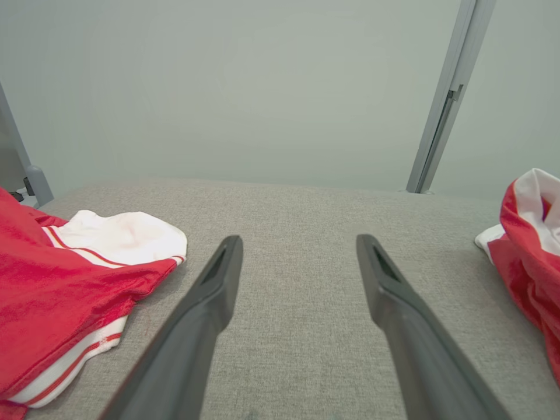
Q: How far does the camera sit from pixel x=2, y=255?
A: 20.8 centimeters.
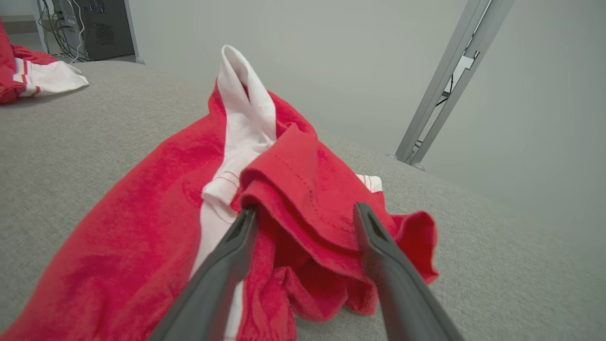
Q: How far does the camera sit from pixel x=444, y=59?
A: 46.1 centimeters.
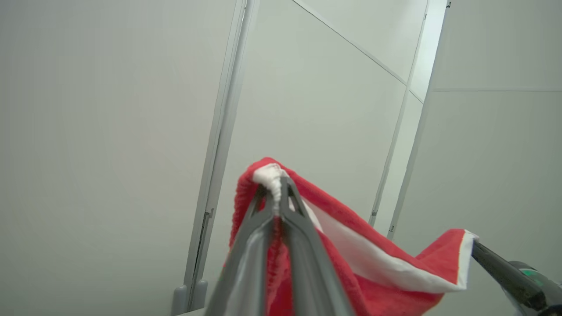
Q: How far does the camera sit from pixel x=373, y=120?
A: 114.4 centimeters.
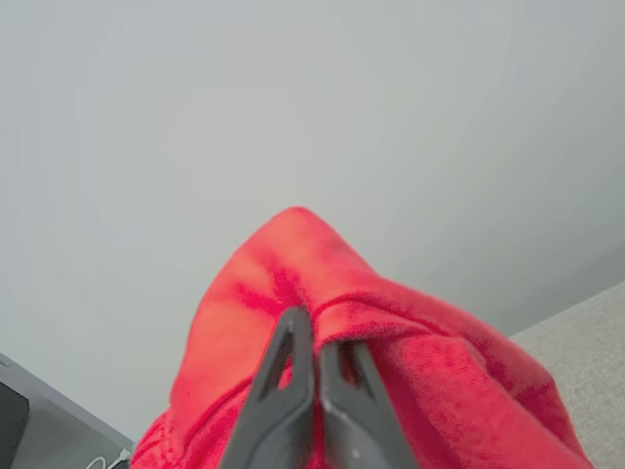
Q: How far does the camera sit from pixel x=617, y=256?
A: 51.3 centimeters.
